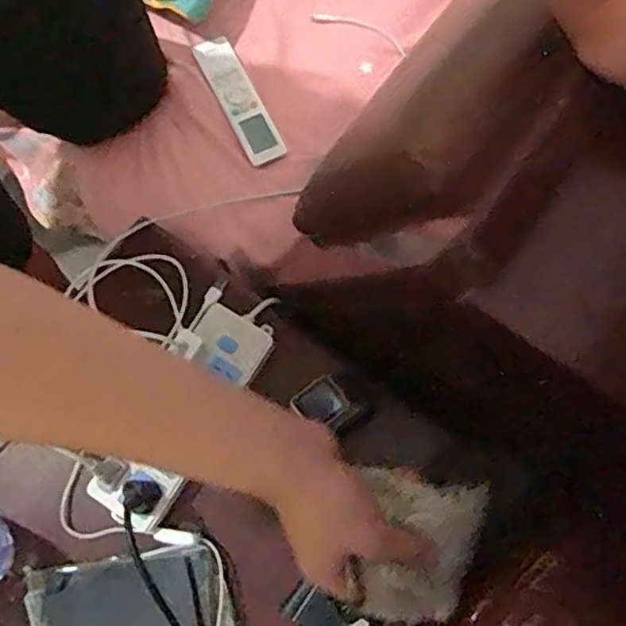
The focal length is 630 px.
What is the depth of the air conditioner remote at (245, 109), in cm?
82.9
